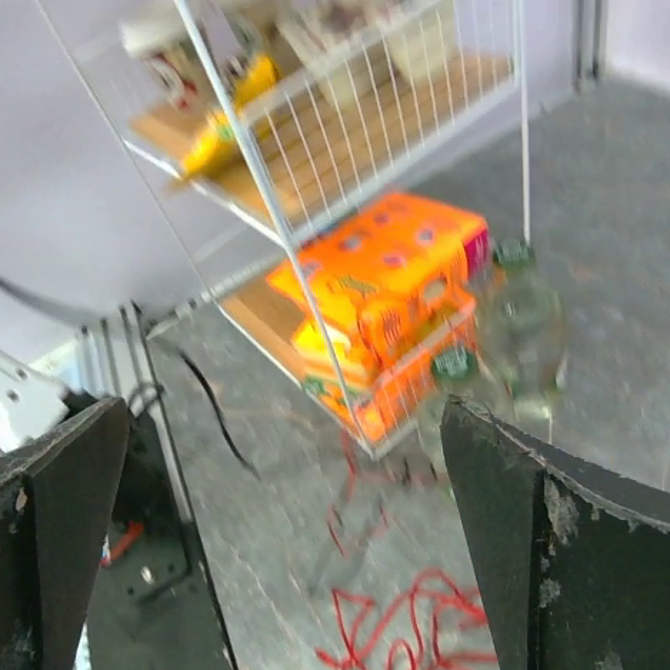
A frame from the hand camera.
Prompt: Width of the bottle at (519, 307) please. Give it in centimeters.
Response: Best guess: 6.0 centimeters.

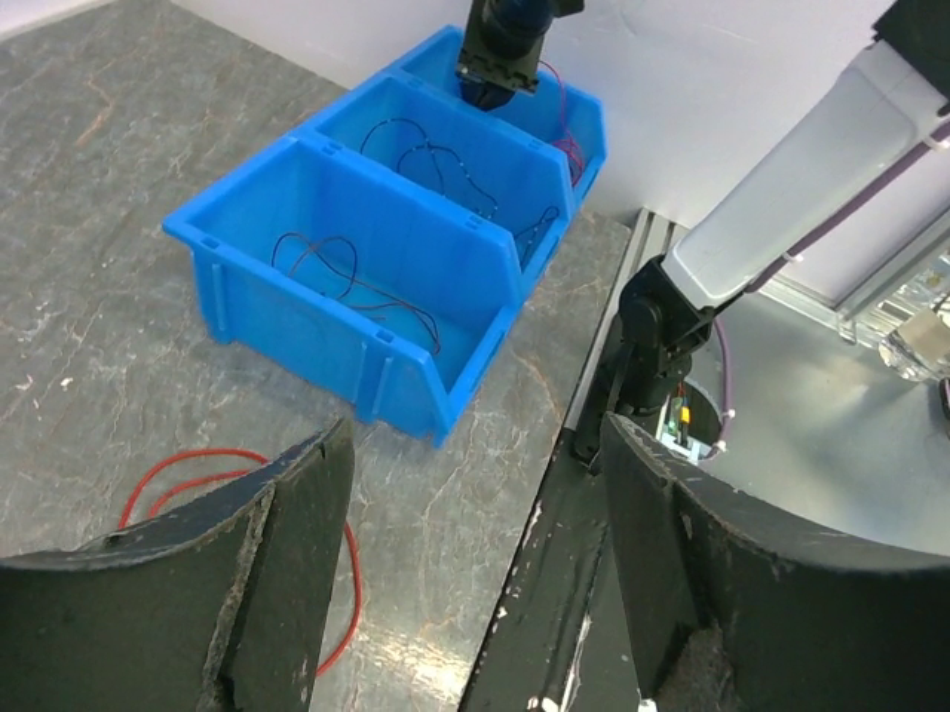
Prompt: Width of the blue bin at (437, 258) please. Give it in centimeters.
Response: Best guess: 24.9 centimeters.

